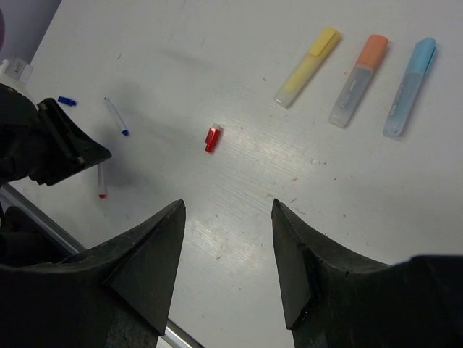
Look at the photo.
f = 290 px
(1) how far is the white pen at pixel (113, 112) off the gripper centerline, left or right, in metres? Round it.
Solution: Left: 0.21 m.
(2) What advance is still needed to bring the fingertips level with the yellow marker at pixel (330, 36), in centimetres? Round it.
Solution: 29 cm.
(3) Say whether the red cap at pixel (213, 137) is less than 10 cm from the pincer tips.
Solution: No.
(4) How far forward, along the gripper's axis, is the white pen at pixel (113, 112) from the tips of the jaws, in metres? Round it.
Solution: 0.31 m.
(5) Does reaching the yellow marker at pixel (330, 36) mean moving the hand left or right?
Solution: Right.
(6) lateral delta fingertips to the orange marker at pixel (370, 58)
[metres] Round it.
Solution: Right: 0.17 m.
